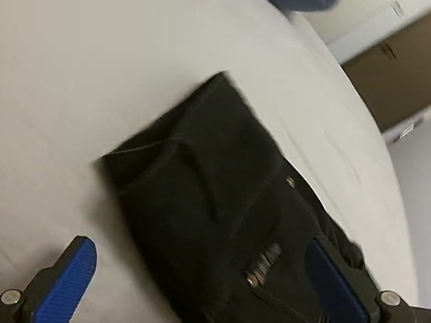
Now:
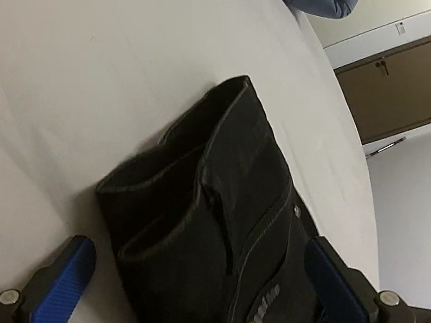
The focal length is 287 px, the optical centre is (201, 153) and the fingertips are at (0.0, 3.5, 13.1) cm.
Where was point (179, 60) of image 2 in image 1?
[165, 68]
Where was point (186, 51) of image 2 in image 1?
[170, 60]
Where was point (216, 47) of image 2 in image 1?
[201, 53]
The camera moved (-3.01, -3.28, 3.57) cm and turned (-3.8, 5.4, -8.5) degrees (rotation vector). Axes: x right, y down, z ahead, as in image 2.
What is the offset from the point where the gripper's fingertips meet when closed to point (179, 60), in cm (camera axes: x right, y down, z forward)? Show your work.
Same point in image 1: (165, 68)
Lens distortion: small
Without the rotation = (165, 68) rotated by (3.8, -5.4, 8.5) degrees = (151, 39)
Shift in x = 151 - 179 = -28 px
Pixels from centre = 151 - 201 = -50 px
Depth = (focal length × move right - pixels from centre × move ahead) / shift = (287 × (-3.01) - (-50) × 3.57) / (-28) = (-863.87 - (-178.5)) / (-28) = -685.37 / (-28) = 24.5 cm
Right of the camera ≈ -1.9 cm
Down from the camera ≈ -8.3 cm
Offset = (right, down, depth) - fingertips = (-1.9, -8.3, 24.5) - (0.0, 3.5, 13.1) = (-1.9, -11.8, 11.4) cm
Is that point where the fingertips would close? no
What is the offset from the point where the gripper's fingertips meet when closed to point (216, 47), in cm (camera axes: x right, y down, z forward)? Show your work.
Same point in image 1: (201, 53)
Lens distortion: small
Without the rotation = (201, 53) rotated by (3.8, -5.4, 8.5) degrees = (190, 30)
Shift in x = 190 - 216 = -26 px
Pixels from centre = 190 - 201 = -11 px
Depth = (focal length × move right - pixels from centre × move ahead) / shift = (287 × (-3.01) - (-11) × 3.57) / (-26) = (-863.87 - (-39.27)) / (-26) = -824.6 / (-26) = 31.7 cm
Right of the camera ≈ 1.8 cm
Down from the camera ≈ -12.3 cm
Offset = (right, down, depth) - fingertips = (1.8, -12.3, 31.7) - (0.0, 3.5, 13.1) = (1.8, -15.8, 18.6) cm
Is that point where the fingertips would close? no
